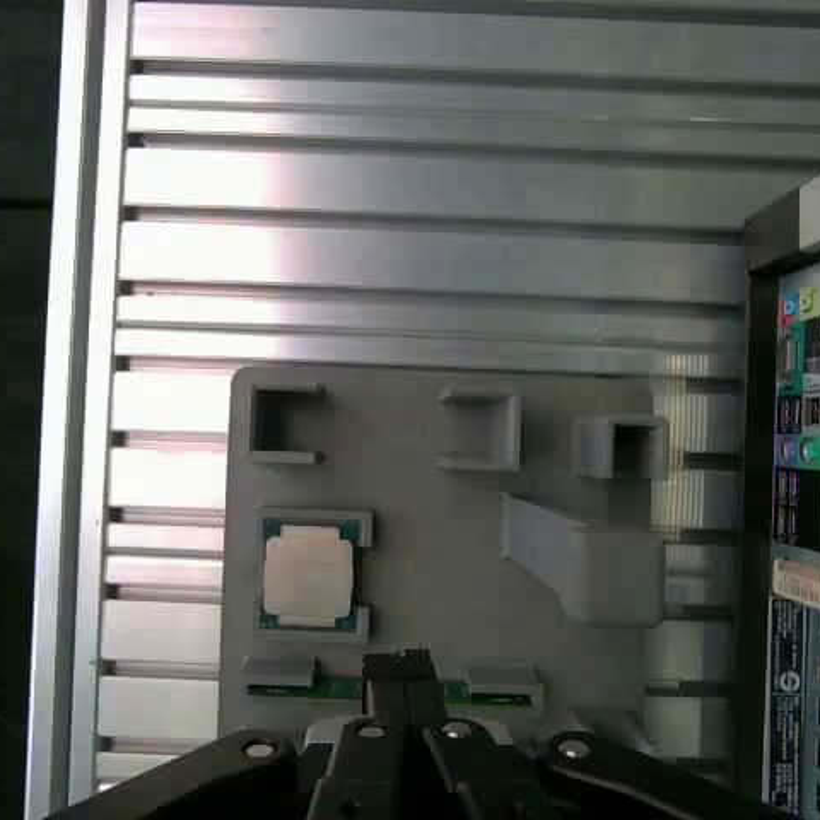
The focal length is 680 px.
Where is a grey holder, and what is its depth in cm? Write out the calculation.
Pixel: (607, 571)
Endpoints: (568, 613), (592, 522)
Apparent span = √((592 - 568)² + (613 - 522)²) = 94 px
Actual span ≈ 2.9 cm
Depth = focal length × actual span / apparent span = 680 × 2.9 / 94 = 21.0 cm
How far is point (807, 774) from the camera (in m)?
0.330
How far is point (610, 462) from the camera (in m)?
0.307
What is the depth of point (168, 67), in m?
0.361
